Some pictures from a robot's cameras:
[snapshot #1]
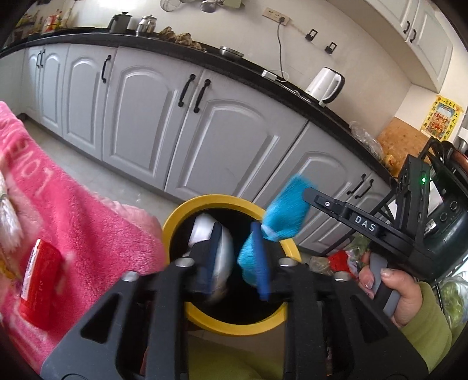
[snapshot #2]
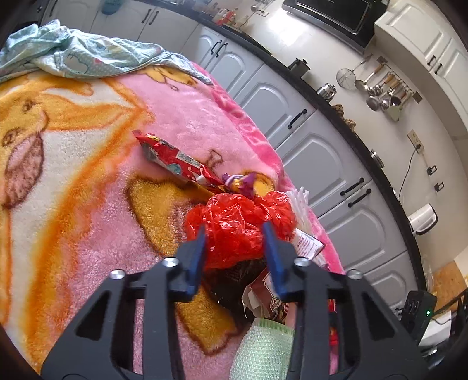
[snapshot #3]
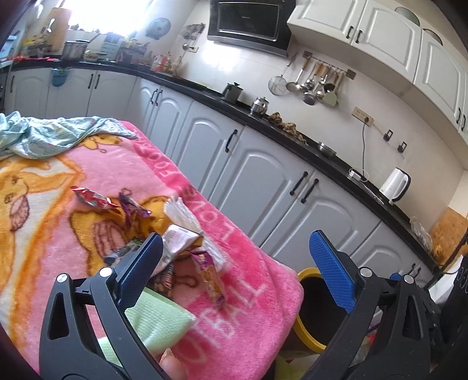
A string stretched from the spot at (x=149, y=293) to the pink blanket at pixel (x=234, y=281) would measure 14.1 cm.
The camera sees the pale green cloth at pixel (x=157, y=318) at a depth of 13.4 cm.
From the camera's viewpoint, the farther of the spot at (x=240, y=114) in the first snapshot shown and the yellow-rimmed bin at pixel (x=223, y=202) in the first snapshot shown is the spot at (x=240, y=114) in the first snapshot shown.
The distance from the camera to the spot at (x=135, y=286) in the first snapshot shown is 6.0 cm.
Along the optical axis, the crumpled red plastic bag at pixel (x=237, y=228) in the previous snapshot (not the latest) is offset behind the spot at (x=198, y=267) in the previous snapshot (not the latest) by 3.1 cm.
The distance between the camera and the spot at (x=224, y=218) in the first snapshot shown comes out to 39.4 cm.
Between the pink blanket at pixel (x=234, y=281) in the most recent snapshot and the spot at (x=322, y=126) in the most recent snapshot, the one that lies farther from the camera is the spot at (x=322, y=126) in the most recent snapshot.
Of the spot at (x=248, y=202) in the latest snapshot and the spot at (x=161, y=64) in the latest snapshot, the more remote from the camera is the spot at (x=161, y=64) in the latest snapshot.
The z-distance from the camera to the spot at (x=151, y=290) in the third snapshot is 16.8 cm.
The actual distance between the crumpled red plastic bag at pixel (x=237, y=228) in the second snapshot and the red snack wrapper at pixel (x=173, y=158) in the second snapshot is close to 9.9 cm.
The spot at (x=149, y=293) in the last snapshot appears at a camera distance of 16.1 cm.
